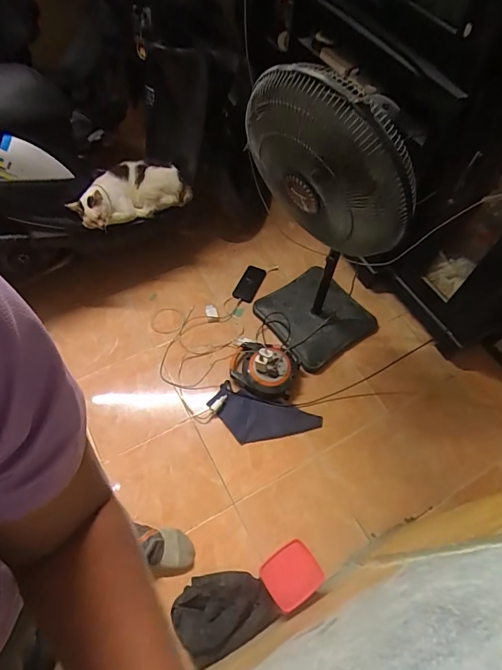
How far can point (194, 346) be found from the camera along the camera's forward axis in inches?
58.72

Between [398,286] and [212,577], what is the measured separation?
121.9 cm

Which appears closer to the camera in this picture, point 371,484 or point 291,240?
point 371,484

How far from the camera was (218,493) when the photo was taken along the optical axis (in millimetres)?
1258

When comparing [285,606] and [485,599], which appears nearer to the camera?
[485,599]

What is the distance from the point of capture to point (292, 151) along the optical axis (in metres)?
0.807

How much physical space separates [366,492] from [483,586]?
0.857 metres

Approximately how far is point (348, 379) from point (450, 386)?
379 millimetres

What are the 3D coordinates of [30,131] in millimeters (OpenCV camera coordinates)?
(-584, -539, 1089)

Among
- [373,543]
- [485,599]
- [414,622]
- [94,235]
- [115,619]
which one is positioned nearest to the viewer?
[115,619]

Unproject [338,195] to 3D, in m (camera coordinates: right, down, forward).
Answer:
(0.194, -0.311, 0.914)

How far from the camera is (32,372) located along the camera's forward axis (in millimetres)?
224

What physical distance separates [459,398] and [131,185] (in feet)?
4.431

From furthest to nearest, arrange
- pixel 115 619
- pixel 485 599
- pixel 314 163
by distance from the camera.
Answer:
pixel 314 163, pixel 485 599, pixel 115 619

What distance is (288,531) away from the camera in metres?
1.210

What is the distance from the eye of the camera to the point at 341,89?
0.681 m

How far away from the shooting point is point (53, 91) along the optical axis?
1165 millimetres

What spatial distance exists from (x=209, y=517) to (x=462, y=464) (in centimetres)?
83.1

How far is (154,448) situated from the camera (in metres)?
1.323

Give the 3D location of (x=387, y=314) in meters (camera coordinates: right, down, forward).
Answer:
(0.548, -0.084, 1.651)

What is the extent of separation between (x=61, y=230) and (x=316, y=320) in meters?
0.923

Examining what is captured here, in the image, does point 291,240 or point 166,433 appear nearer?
point 166,433

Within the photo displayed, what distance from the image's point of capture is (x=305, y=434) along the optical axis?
1373 millimetres
